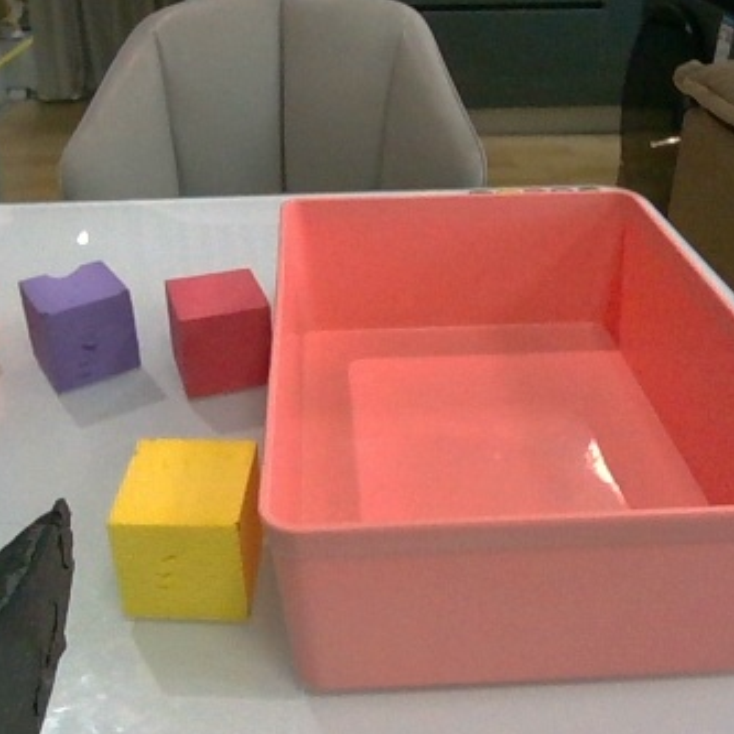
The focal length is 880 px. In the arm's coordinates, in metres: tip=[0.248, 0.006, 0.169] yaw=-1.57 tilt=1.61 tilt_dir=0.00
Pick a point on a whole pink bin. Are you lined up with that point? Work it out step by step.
Whole pink bin: pixel (549, 591)
Going straight down, the gripper lands: below the image
Gap right in the image ~ 0.072 m
Gap up in the image ~ 0.176 m
Image right, in the arm's axes = (cos(yaw), sin(yaw)) = (cos(-1.57), sin(-1.57)) = (0.001, -1.000)
Image up, in the arm's axes = (-sin(yaw), cos(yaw)) = (1.000, 0.001)
Move = gap right * image right + gap up * image up = 0.072 * (0.001, -1.000) + 0.176 * (1.000, 0.001) = (0.176, -0.072) m
Goal = tip + move = (0.248, 0.006) + (0.176, -0.072) = (0.424, -0.066) m
Distance to move = sqrt(0.176**2 + (-0.072)**2) = 0.190 m
Lined up (within 0.02 m)? 0.190 >= 0.02, so no
